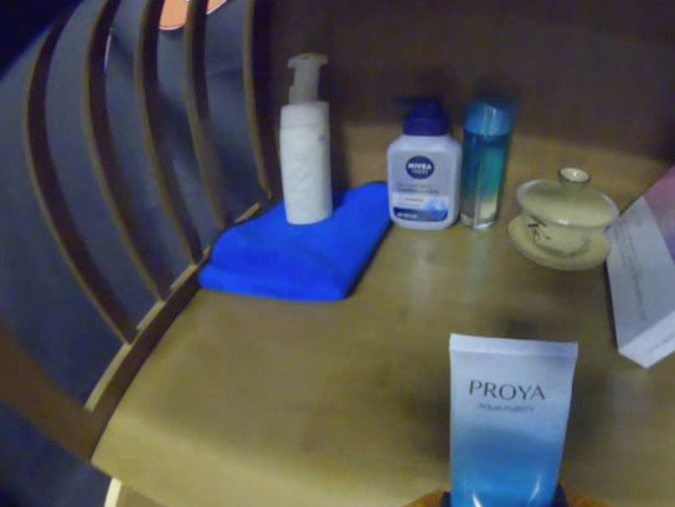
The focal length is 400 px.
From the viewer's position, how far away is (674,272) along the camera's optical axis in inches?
6.58

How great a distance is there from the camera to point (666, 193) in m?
0.220

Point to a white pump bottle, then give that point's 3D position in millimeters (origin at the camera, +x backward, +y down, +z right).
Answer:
(305, 143), at (-347, -111, -36)

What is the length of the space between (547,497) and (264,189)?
408 millimetres

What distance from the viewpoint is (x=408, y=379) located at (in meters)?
0.221

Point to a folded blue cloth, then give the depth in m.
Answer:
[300, 249], 0.323 m

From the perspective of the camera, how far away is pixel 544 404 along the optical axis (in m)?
0.098

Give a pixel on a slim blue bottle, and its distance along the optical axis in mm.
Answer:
(485, 162), 300 mm

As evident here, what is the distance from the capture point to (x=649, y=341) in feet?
0.553

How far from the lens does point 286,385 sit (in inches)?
9.32

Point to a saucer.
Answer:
[560,254]

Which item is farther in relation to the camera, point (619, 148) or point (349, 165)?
point (349, 165)

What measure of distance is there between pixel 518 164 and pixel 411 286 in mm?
154

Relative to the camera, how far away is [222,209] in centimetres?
37.2

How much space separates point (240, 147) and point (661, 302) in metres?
0.390

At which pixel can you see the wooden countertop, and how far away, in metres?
(273, 416), 0.219 metres

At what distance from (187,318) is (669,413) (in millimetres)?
357

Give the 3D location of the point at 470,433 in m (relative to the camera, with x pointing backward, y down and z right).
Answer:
(-0.106, 0.063, 0.038)

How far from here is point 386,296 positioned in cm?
28.8

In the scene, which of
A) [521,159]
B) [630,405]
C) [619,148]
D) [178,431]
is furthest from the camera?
[521,159]

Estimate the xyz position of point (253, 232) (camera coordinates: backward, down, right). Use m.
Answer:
(-0.355, -0.023, -0.077)

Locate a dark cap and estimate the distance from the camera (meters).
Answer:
(424, 121), 0.292 meters

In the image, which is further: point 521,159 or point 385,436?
point 521,159
